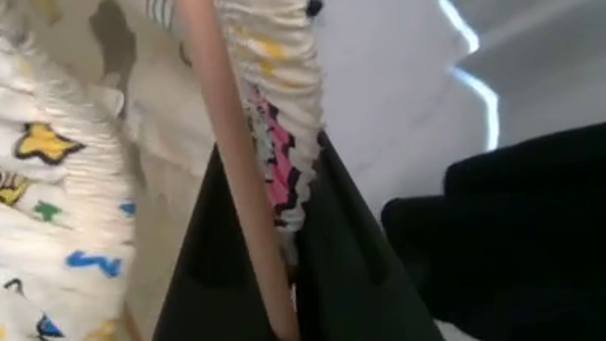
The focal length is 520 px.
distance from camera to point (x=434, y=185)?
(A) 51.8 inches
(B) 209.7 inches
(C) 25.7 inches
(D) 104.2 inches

A

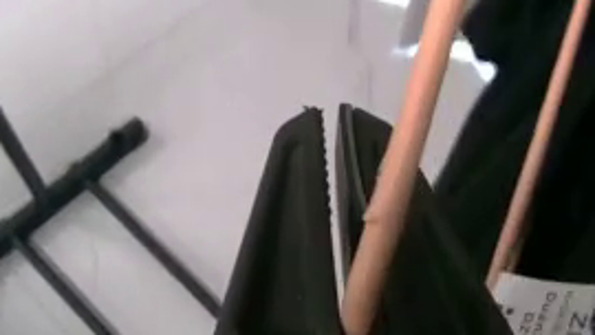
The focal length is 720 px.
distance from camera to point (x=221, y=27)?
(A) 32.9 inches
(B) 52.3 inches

B

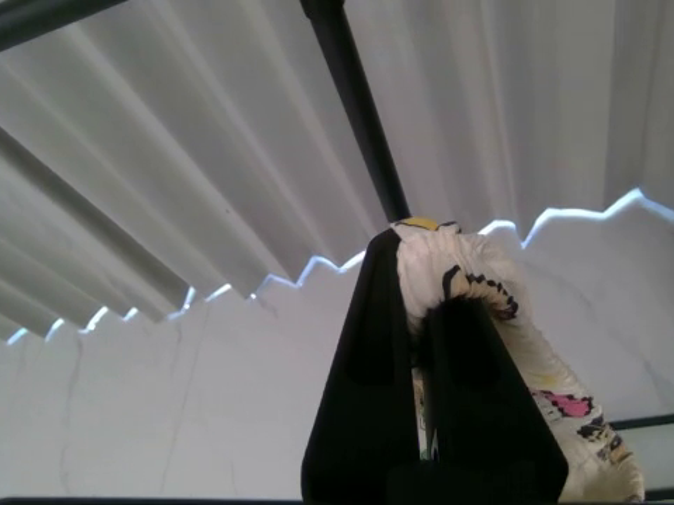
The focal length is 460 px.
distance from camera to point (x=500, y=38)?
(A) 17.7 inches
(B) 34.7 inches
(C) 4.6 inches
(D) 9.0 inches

B

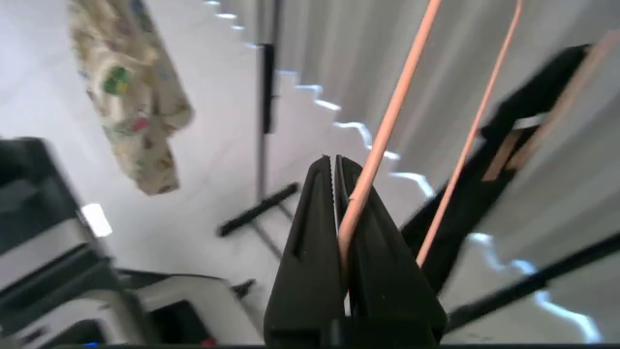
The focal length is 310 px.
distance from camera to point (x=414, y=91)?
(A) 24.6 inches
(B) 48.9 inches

B

